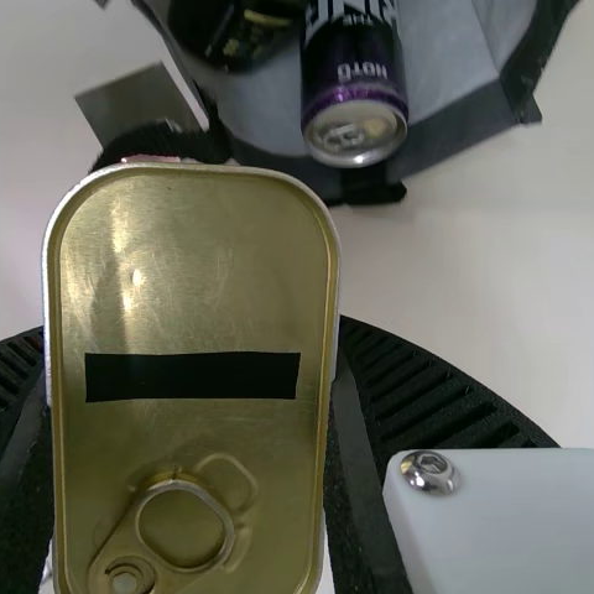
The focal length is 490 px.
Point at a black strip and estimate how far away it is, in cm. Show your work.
Position in the image: (192, 376)
Opposite edges: (86, 378), (297, 376)
Size in the image = sqrt((297 - 86)**2 + (378 - 376)**2) = 211 px
Actual size ~ 4.0 cm
Depth = focal length * actual size / size in the image = 490 * 4.0 / 211 = 9.3 cm
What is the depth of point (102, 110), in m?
0.297
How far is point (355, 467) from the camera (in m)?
0.073
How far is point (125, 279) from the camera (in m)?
0.090
